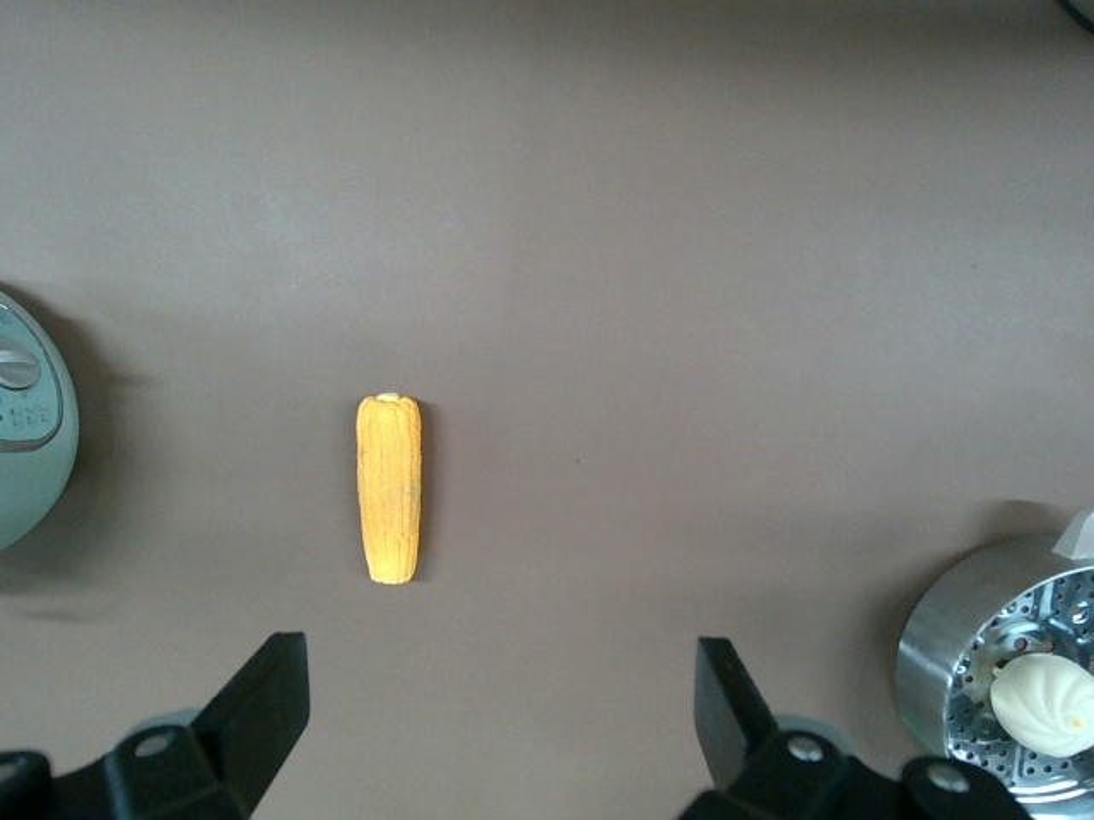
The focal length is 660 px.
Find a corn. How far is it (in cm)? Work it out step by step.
Location: (390, 486)
Endpoints: (389, 393), (389, 583)
Span in pixels = 583 - 393 = 190 px
Physical span ≈ 15.6 cm
Depth = focal length * physical span / span in pixels = 660 * 15.6 / 190 = 54.2 cm
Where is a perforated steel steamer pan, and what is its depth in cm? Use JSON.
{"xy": [956, 639], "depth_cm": 50.5}
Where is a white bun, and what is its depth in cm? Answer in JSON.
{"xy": [1041, 697], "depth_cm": 51.5}
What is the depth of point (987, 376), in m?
0.540
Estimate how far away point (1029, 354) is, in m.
0.537
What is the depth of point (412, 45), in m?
0.531
